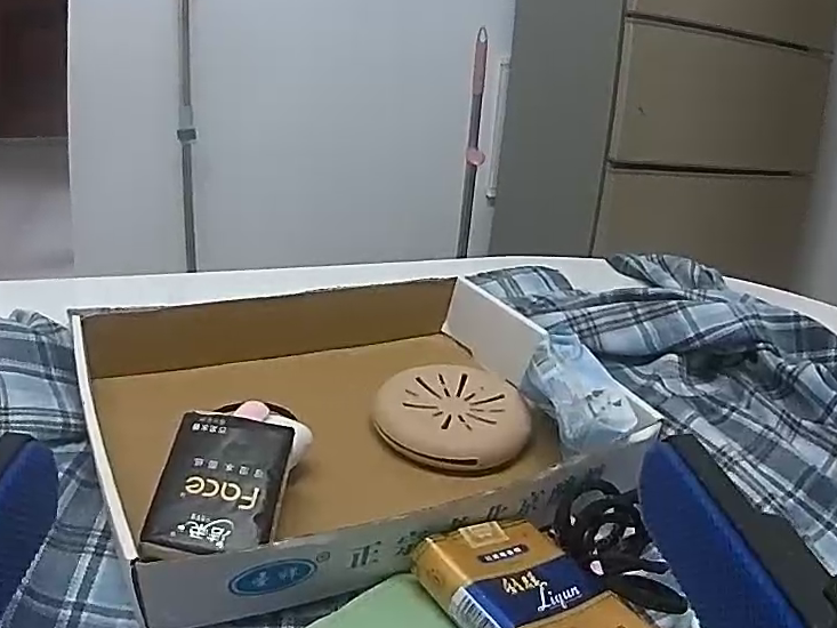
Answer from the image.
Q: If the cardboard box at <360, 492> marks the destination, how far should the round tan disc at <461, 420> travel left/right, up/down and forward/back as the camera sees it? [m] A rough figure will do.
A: 0.05 meters left / 0.02 meters down / 0.04 meters back
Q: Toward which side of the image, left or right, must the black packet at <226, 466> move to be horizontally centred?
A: right
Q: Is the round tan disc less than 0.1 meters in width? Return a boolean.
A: true
